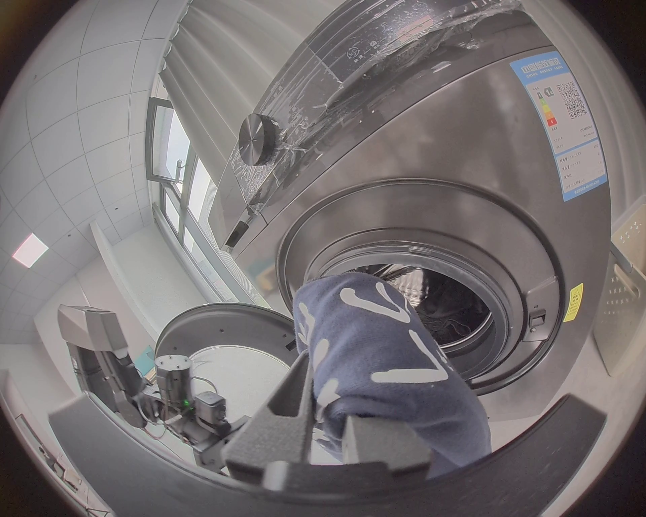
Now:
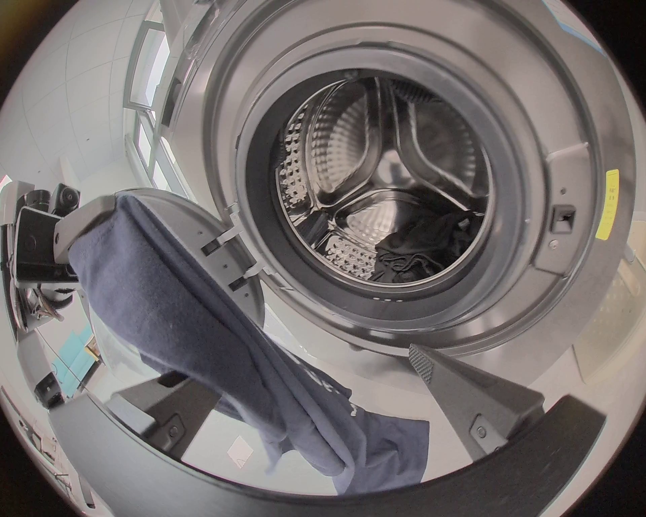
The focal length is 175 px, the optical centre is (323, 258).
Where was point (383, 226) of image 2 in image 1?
[416, 288]
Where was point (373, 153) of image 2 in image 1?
hidden
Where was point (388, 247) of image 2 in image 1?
[424, 313]
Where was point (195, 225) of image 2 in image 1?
[278, 330]
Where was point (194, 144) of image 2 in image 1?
[267, 269]
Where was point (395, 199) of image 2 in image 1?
[423, 267]
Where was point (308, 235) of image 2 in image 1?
hidden
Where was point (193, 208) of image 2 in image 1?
[273, 316]
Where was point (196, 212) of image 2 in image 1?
[277, 319]
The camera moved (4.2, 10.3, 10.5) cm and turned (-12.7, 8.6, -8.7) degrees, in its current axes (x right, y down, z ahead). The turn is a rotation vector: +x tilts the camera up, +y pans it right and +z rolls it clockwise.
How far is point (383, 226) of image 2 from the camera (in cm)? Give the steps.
Same point in image 1: (416, 288)
Lens distortion: too large to triangulate
Depth ≈ 46.6 cm
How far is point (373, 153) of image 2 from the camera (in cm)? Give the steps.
Same point in image 1: hidden, so can't triangulate
Depth ≈ 35.0 cm
